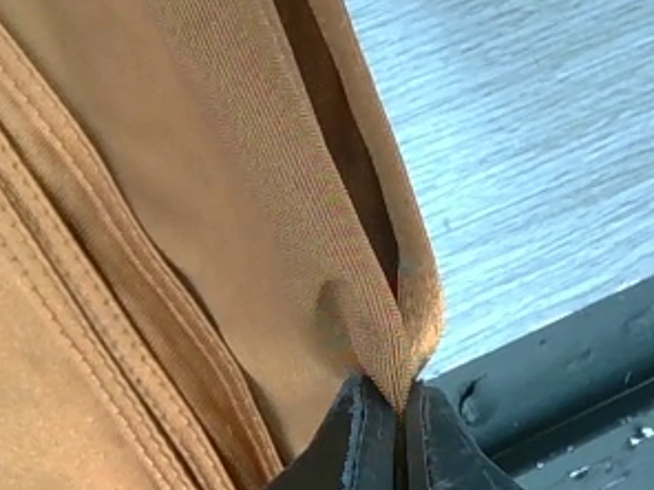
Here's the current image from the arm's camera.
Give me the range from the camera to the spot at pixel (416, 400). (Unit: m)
0.133 m
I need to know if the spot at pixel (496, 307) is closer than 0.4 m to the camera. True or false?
True
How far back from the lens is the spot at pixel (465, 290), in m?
0.231 m
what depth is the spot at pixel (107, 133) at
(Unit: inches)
7.1 in
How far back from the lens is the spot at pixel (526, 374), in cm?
26.4 cm
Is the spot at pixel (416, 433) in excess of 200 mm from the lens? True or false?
False
